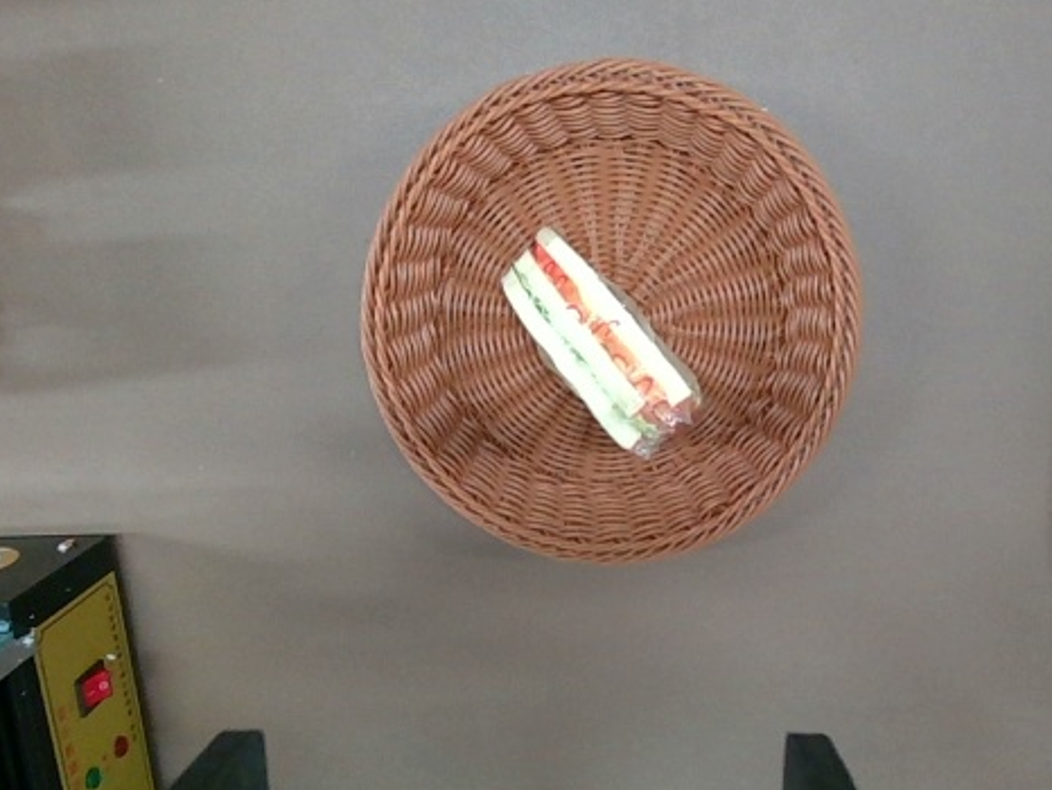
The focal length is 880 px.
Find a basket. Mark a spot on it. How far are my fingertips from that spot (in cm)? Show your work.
Where the fingertips would meet: pixel (532, 746), depth: about 16.3 cm
Basket: pixel (678, 188), depth: about 53.1 cm
Forward = object depth - fingertip depth = 53.1 - 16.3 = 36.8 cm
Right of the fingertips: about 6.1 cm
Down from the fingertips: about -22.1 cm
Total distance = sqrt(forward^2 + right^2 + down^2) = sqrt(36.8^2 + 6.1^2 + (-22.1)^2) = 43.4 cm
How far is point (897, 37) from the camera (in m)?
0.524
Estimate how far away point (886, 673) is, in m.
0.638
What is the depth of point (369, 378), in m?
0.575
